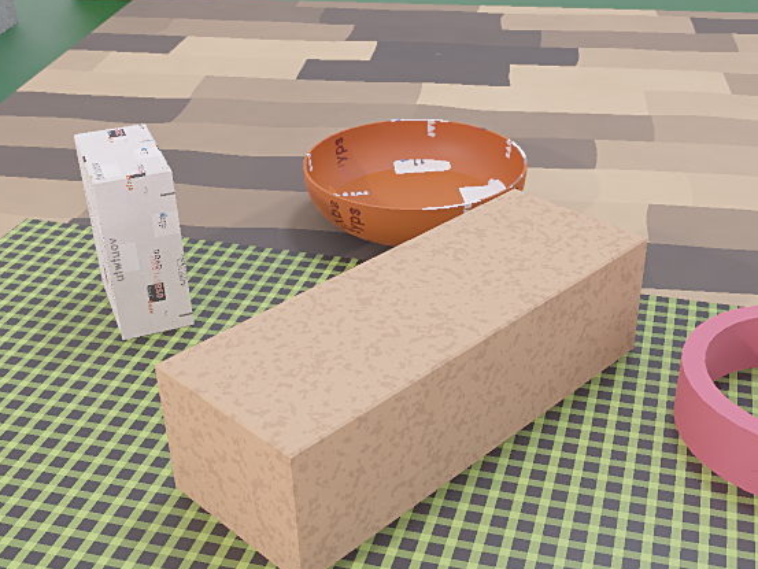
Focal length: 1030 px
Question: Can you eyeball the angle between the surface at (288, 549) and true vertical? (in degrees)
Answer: 0

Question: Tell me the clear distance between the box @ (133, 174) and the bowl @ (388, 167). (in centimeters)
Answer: 7.1

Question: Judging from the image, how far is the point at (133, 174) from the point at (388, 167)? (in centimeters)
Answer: 18.6

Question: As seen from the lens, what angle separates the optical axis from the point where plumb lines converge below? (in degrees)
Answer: 60

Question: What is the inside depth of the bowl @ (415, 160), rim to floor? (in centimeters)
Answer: 2.3

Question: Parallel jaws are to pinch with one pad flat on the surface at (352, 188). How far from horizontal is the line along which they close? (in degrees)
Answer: 89

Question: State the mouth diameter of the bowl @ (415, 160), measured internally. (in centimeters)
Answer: 10.7

